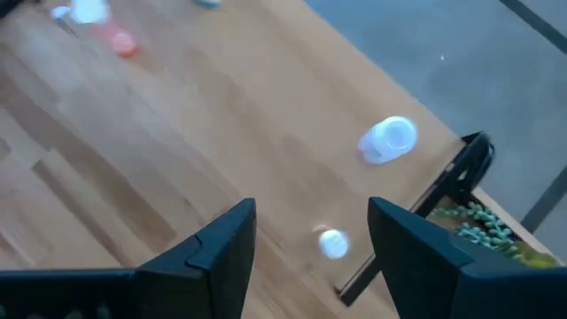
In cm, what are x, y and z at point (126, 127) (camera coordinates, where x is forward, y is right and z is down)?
(43.6, -25.0, -5.1)

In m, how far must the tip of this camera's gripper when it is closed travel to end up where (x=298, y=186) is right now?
0.173

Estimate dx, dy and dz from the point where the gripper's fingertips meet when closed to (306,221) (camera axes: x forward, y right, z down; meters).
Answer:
(0.169, 0.006, 0.041)

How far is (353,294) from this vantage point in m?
0.242

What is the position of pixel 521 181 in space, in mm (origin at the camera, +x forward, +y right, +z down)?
(1284, 1050, 93)

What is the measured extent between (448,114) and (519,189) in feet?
1.499

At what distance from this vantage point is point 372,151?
0.268 m

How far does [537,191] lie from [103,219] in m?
1.639

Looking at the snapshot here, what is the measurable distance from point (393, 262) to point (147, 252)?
41.5 centimetres

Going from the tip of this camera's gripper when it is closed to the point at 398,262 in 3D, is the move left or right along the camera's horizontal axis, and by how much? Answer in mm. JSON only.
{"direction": "right", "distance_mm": 21}

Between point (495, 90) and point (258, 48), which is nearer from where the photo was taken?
point (258, 48)

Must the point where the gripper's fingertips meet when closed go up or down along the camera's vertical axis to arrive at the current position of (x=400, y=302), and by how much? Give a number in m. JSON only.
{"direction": "down", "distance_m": 0.023}

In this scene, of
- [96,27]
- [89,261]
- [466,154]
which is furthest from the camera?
[89,261]

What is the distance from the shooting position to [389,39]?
1.352m

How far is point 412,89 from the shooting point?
1.319m

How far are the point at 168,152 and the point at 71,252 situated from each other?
0.644 feet

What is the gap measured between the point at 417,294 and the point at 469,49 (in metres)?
1.642

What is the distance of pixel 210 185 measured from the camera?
42.9 cm

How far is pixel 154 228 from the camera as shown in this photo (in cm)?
41.7

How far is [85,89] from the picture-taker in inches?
17.43

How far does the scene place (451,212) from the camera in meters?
0.417

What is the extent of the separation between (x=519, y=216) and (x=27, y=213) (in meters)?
1.645

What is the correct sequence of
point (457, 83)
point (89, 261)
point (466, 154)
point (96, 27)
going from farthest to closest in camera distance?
point (457, 83)
point (89, 261)
point (96, 27)
point (466, 154)

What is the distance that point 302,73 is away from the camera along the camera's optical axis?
0.986 ft

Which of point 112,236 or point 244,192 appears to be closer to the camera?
point 244,192

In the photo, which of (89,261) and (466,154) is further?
(89,261)

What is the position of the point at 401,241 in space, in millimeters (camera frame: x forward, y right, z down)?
(81, 32, 23)
